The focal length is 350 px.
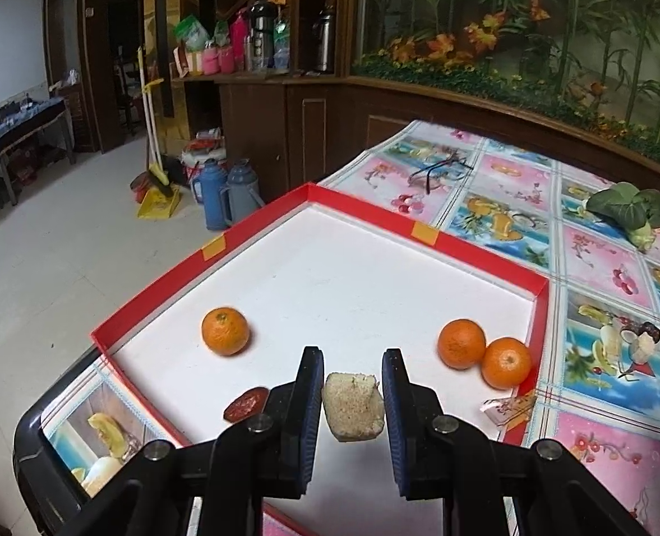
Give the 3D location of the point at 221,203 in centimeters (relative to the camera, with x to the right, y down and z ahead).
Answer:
(-53.1, -31.2, 161.6)

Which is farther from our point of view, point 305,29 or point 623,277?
point 305,29

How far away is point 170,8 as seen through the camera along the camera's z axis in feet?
4.589

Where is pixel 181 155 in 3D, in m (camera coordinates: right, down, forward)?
(-0.908, -0.676, 1.886)

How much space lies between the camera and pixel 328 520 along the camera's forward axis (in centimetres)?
14.4

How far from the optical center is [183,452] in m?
0.072

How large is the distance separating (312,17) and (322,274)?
4.962 ft

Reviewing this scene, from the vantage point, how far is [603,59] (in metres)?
0.799

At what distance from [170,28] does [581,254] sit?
7.064 ft

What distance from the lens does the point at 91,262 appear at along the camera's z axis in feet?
5.073

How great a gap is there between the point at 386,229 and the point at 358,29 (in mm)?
1322

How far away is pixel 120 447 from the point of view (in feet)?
0.551

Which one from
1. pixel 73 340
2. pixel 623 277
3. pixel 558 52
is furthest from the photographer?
pixel 73 340

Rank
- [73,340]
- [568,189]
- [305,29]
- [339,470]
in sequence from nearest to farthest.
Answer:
1. [339,470]
2. [568,189]
3. [73,340]
4. [305,29]

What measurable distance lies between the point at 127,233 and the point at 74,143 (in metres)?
2.341

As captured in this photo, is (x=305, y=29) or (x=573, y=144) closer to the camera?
(x=573, y=144)

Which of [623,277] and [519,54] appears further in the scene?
[519,54]

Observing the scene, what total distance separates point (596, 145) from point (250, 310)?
1.305 meters

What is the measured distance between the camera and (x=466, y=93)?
3.730ft

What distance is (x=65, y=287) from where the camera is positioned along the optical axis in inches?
54.82

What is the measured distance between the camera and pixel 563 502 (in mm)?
44

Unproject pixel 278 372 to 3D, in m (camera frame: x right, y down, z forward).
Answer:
(-0.033, 0.067, 0.215)

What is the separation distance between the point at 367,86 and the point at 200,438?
4.582 ft
